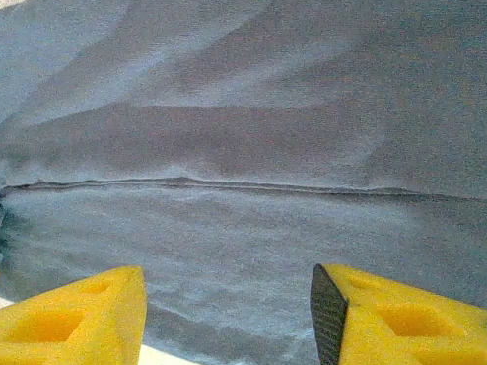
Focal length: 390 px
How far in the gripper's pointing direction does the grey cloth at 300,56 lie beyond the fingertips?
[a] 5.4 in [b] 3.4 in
b

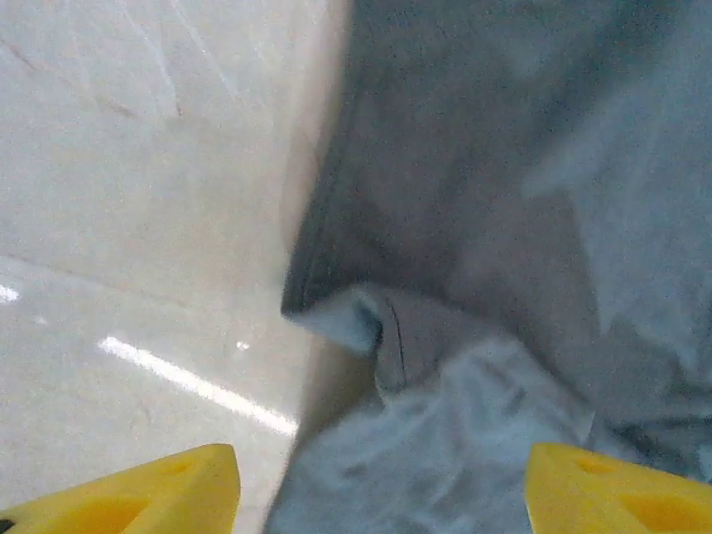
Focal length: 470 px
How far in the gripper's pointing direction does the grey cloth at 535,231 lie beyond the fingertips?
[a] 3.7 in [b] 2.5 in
a

